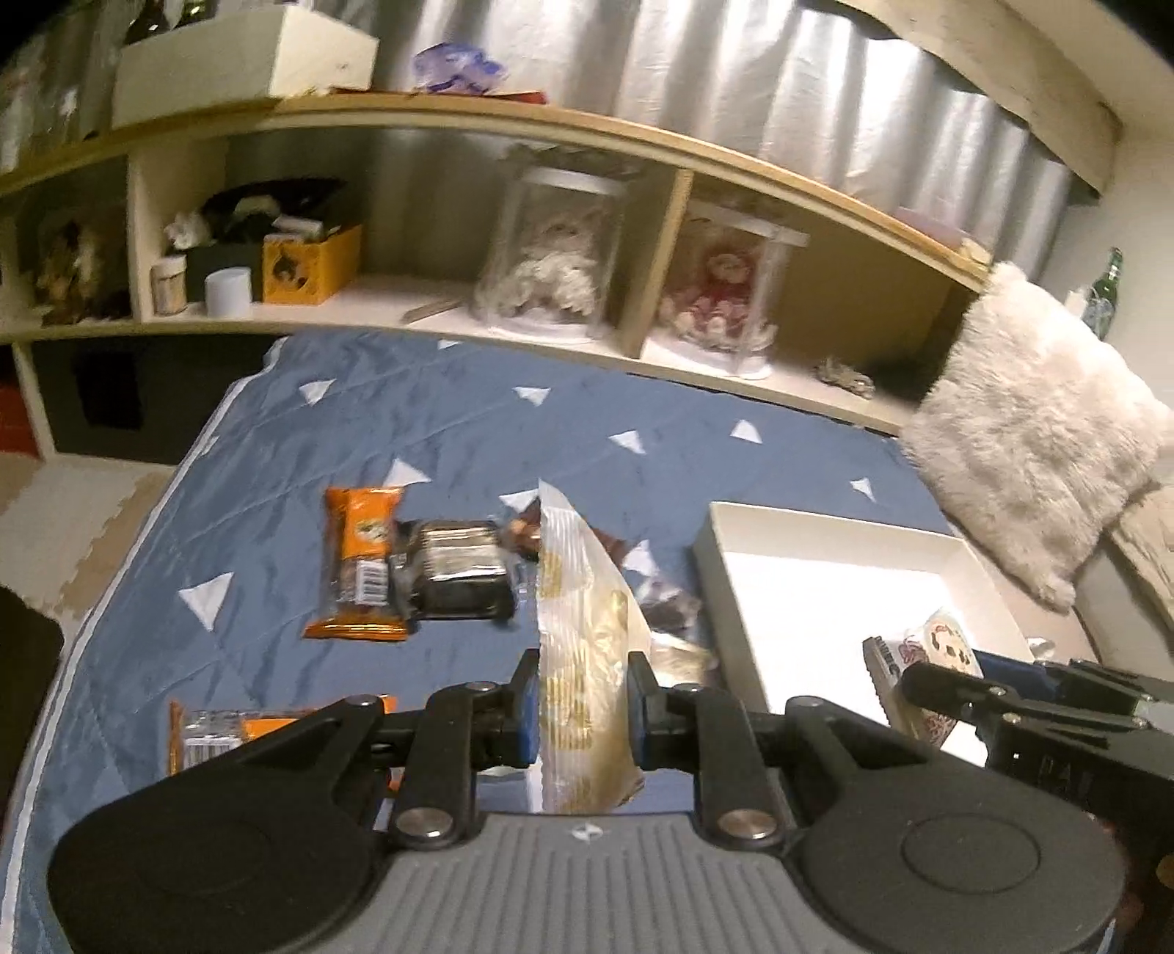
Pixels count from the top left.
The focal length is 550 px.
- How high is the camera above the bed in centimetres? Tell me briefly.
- The lens's height over the bed is 28 cm.
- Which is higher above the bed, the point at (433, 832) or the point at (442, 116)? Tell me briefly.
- The one that's higher is the point at (442, 116).
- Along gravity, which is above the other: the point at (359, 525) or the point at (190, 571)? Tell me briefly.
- Of the point at (359, 525) and the point at (190, 571), the point at (359, 525) is higher.
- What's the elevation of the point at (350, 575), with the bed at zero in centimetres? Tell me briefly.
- The point at (350, 575) is 2 cm above the bed.
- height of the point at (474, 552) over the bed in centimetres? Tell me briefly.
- Relative to the bed, the height of the point at (474, 552) is 2 cm.
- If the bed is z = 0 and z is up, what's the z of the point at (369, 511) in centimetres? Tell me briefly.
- The point at (369, 511) is 2 cm above the bed.
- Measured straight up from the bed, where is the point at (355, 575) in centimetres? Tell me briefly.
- Relative to the bed, the height of the point at (355, 575) is 2 cm.
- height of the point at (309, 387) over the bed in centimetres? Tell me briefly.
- Relative to the bed, the height of the point at (309, 387) is 0 cm.
